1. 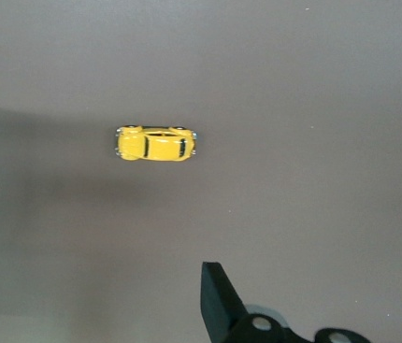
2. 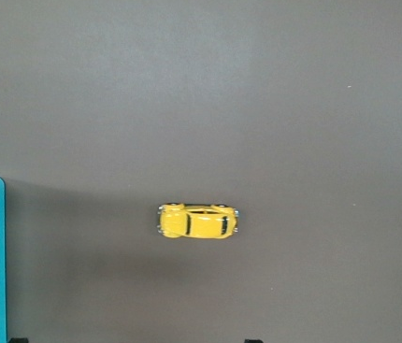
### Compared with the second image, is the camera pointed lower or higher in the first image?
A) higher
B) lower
B

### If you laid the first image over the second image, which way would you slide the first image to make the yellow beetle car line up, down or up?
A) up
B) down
B

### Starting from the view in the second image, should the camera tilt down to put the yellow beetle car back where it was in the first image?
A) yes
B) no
A

